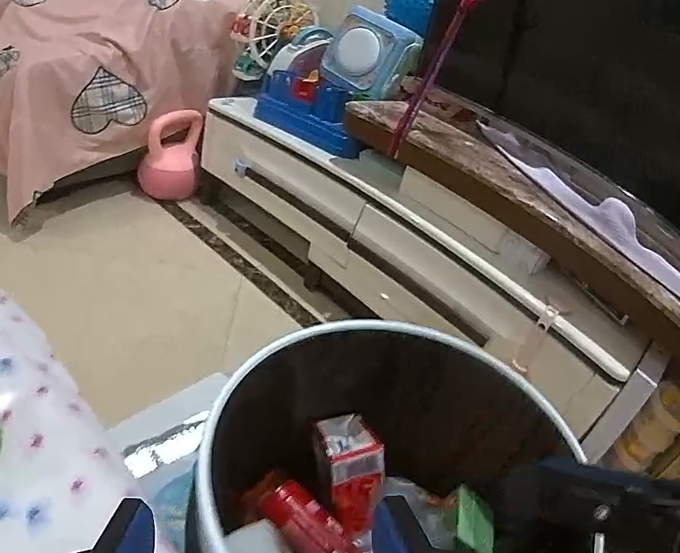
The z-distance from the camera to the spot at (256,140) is 118.1 cm.
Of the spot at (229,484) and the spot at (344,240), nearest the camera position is the spot at (229,484).
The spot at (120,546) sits 8.4 cm from the camera.
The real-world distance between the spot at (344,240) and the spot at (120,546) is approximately 98.0 cm.
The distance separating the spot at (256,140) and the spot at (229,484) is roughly 105.2 cm.
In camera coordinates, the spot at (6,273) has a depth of 98.8 cm.
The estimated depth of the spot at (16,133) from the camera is 101.7 cm.
